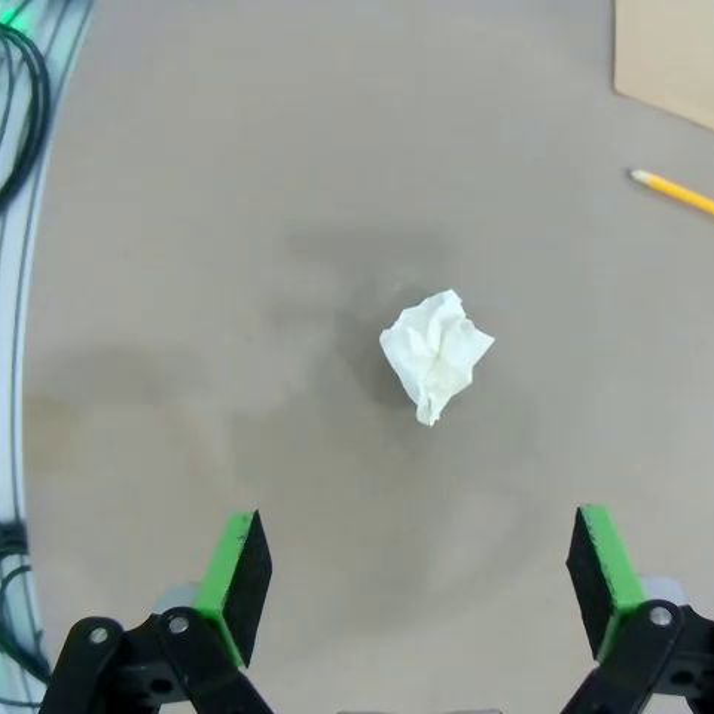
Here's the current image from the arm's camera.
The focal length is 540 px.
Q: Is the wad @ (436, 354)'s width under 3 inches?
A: yes
